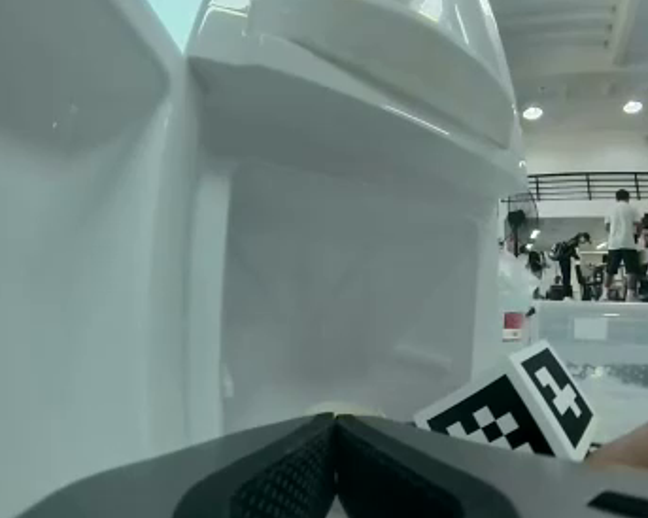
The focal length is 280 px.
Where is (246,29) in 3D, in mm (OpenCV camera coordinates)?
(-44, -130, 135)

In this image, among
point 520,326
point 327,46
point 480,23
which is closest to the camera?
point 327,46

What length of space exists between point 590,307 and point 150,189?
1630 millimetres

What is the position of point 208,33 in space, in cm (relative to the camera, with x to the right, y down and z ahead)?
(-6.3, -12.4, 12.8)

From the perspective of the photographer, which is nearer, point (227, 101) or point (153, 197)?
point (153, 197)

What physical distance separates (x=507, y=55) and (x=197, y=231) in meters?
3.944

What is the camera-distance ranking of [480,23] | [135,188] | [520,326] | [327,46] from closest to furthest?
[135,188] → [327,46] → [480,23] → [520,326]

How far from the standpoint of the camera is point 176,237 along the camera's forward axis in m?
0.141

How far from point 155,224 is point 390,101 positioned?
0.512 feet

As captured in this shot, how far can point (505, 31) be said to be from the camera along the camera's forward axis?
2.216 m

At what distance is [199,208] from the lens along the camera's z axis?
162 mm

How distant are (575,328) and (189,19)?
1.602m

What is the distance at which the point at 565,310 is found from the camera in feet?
3.562

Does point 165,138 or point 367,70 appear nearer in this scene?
point 165,138

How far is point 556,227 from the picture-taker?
673.6 centimetres

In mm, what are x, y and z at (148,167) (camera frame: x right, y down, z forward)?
(-83, -44, 121)

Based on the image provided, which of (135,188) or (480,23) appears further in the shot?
(480,23)

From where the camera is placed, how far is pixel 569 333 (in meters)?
1.044

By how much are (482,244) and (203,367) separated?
0.962ft

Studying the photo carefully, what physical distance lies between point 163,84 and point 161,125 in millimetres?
21

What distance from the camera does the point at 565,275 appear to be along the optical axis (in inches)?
198.06

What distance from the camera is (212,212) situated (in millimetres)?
167

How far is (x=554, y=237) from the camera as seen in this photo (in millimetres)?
6748
